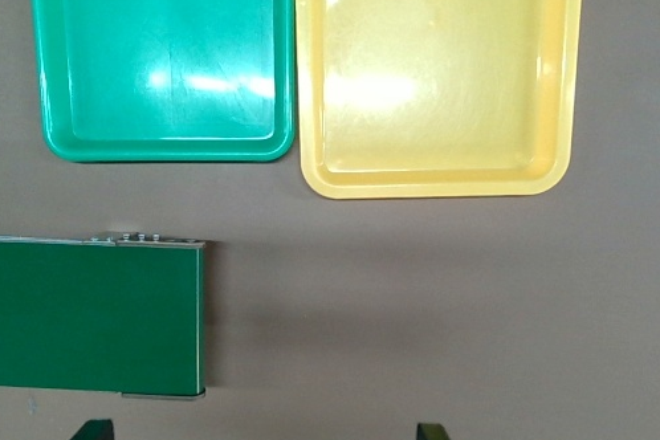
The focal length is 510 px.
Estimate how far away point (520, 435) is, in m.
0.583
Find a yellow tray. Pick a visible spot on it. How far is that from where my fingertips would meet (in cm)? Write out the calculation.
Where the fingertips would meet: at (270, 436), depth ≈ 16.4 cm
Yellow tray: at (438, 35), depth ≈ 50.6 cm
Forward = object depth − fingertip depth = 50.6 − 16.4 = 34.2 cm
Right of the fingertips ≈ 14.3 cm
Down from the fingertips ≈ -27.3 cm
Straight-line distance = √(forward² + right² + down²) = √(34.2² + 14.3² + (-27.3)²) = 46.0 cm
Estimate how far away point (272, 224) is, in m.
0.546
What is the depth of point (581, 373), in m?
0.567
